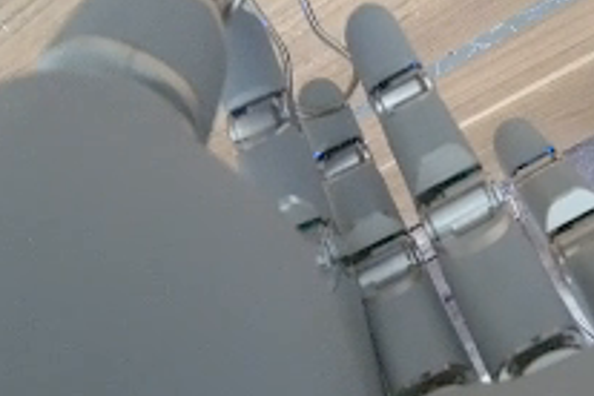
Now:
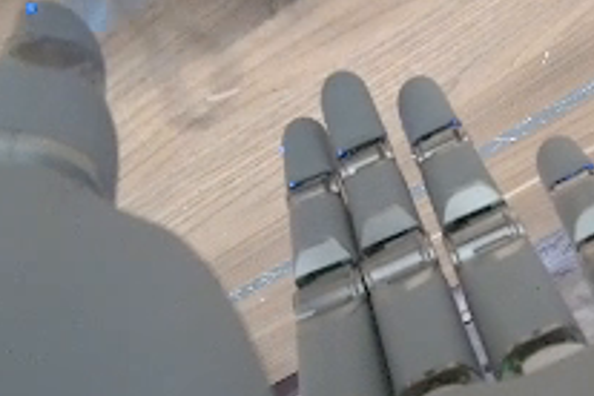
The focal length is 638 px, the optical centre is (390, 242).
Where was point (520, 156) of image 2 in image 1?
[499, 66]
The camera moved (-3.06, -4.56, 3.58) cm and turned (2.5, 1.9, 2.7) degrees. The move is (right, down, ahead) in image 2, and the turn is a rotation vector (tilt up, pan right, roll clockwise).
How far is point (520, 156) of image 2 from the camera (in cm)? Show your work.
Match in image 1: (499, 66)
Lens distortion: small, but non-square pixels can throw off triangulation
Estimated depth ≈ 42.5 cm
